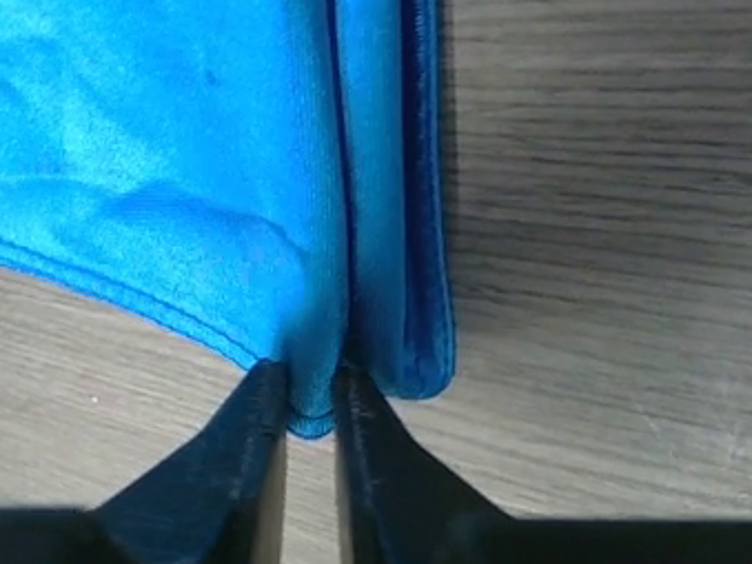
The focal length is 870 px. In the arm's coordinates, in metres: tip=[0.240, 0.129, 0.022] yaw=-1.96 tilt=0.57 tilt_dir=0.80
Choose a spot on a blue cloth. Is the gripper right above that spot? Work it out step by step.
Blue cloth: pixel (78, 16)
Spot straight below the gripper: (343, 345)
Offset right in the picture ≈ -0.047 m
Offset up in the picture ≈ 0.054 m
Picture right, in the arm's axes = (cos(yaw), sin(yaw)) = (cos(-1.96), sin(-1.96)) = (-0.379, -0.925)
Picture up, in the arm's axes = (-sin(yaw), cos(yaw)) = (0.925, -0.379)
Move = offset right × picture right + offset up × picture up = -0.047 × (-0.379, -0.925) + 0.054 × (0.925, -0.379) = (0.068, 0.023) m
Target = tip + move = (0.240, 0.129) + (0.068, 0.023) = (0.308, 0.152) m
Length of the move = √(0.068² + 0.023²) = 0.072 m
Lined up (within 0.02 m)? 0.072 ≥ 0.02, so no
